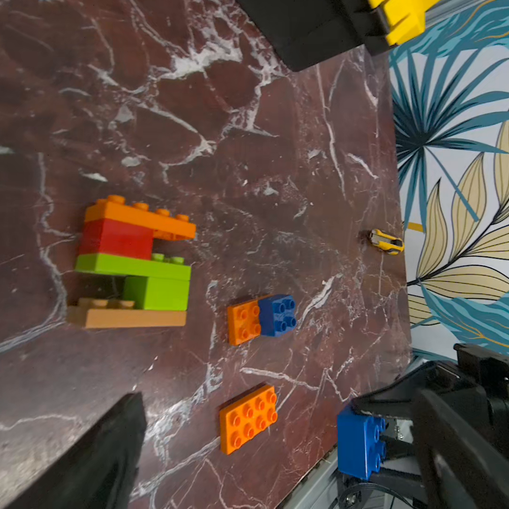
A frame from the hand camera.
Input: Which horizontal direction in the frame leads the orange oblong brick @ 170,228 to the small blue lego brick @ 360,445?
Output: right
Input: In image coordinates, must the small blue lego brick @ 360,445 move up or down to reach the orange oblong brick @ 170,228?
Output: up
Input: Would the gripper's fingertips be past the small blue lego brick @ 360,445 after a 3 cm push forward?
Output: no
